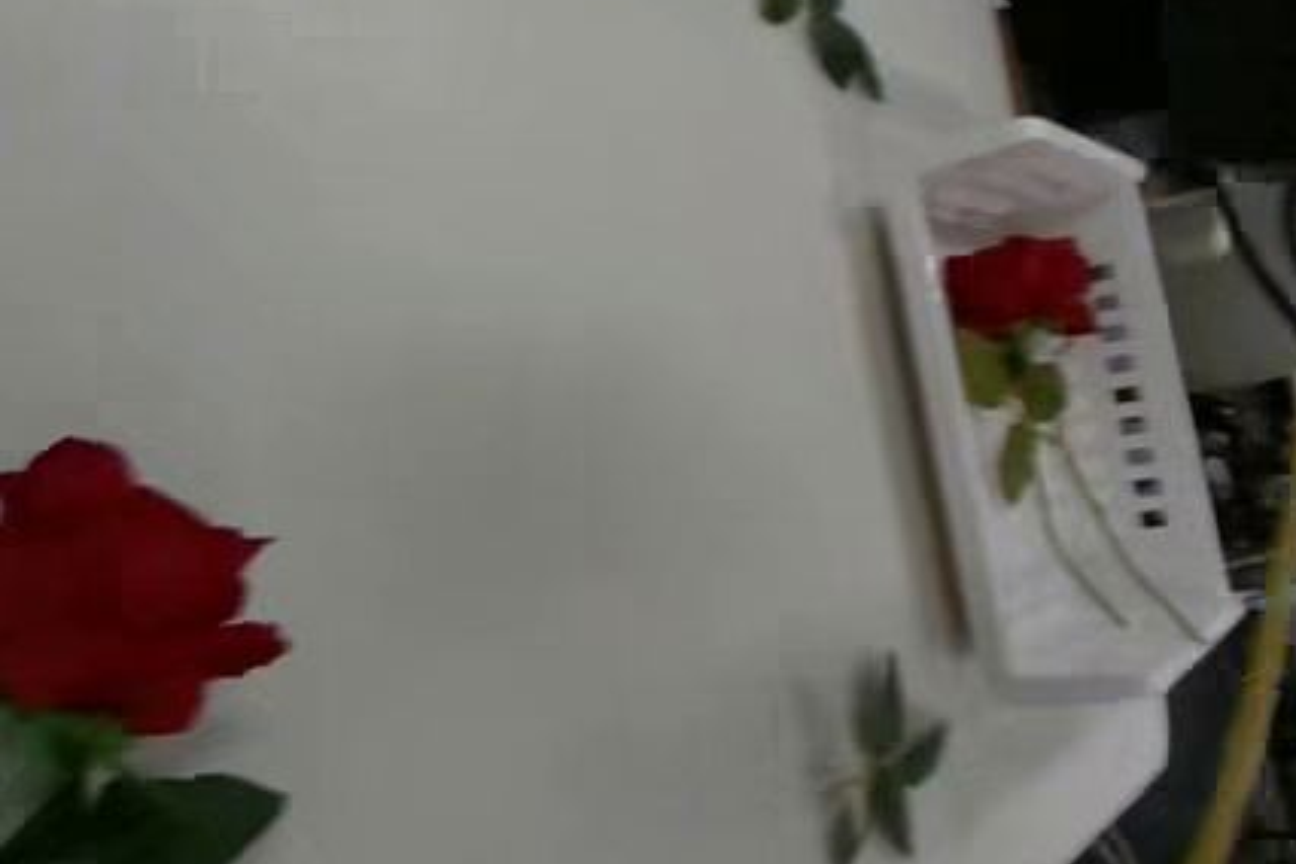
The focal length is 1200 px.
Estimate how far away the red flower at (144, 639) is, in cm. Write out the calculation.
Real size ≈ 5.9 cm
Edges: (144, 488), (144, 731)
Size in pixels = 731 - 488 = 243 px
Distance = focal length * real size / size in pixels = 1200 * 5.9 / 243 = 29.1 cm
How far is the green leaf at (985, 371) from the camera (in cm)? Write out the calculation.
Real size ≈ 5.1 cm
Edges: (978, 335), (993, 406)
Size in pixels = sqrt((993 - 978)^2 + (406 - 335)^2) = 73 px
Distance = focal length * real size / size in pixels = 1200 * 5.1 / 73 = 83.8 cm
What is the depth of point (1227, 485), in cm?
131.3
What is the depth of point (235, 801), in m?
0.34
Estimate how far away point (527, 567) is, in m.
0.48
